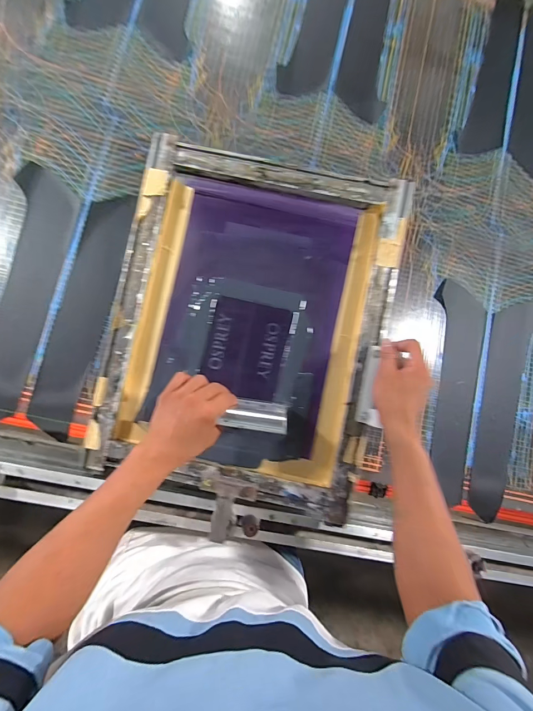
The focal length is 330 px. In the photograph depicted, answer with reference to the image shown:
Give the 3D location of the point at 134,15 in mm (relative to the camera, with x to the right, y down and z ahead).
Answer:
(-248, -641, 627)

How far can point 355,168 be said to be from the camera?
25.92 inches

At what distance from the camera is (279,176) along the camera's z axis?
1.749ft

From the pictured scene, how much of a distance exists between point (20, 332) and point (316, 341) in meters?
0.49

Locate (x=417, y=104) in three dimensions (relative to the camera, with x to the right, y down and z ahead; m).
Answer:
(0.314, -0.523, 0.692)

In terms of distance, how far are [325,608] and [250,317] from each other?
1.39 metres

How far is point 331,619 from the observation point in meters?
1.34

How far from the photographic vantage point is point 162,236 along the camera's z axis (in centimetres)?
55.7

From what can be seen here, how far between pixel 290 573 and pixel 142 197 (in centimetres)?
67.2

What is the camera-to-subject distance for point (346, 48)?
0.68 metres

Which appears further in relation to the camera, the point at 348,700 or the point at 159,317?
the point at 159,317

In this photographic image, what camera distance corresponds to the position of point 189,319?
1.826 feet

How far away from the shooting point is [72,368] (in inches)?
22.55

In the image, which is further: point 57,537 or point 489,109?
point 489,109

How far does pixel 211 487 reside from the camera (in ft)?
1.67

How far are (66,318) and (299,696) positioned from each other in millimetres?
577

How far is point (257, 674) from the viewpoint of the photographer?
26.2 centimetres

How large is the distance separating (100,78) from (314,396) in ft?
2.27

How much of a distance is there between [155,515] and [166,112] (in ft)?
2.32

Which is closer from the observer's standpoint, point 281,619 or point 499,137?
point 281,619

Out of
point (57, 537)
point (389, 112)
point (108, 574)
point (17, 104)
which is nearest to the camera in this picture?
point (57, 537)

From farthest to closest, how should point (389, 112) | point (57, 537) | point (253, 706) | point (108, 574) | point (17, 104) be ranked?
1. point (389, 112)
2. point (17, 104)
3. point (108, 574)
4. point (57, 537)
5. point (253, 706)

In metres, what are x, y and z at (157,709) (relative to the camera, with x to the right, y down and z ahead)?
(-0.075, 0.242, 0.227)
